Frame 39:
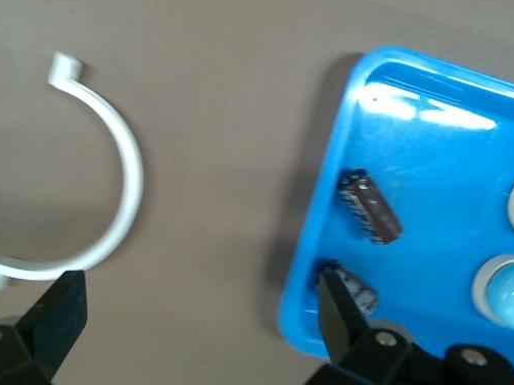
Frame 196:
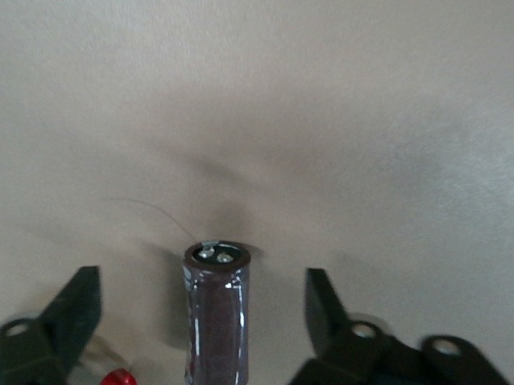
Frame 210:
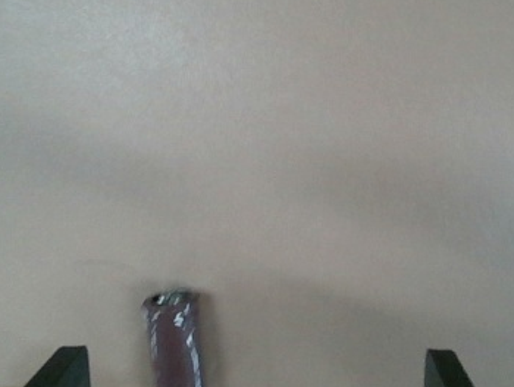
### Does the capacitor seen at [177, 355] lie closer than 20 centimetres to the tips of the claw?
yes

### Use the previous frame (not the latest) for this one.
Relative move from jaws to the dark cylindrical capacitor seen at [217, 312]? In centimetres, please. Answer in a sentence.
Reaching the dark cylindrical capacitor seen at [217, 312] means the fingers travel 0.6 centimetres right, 1.0 centimetres down and 0.3 centimetres forward.

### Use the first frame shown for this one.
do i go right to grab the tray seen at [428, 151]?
yes

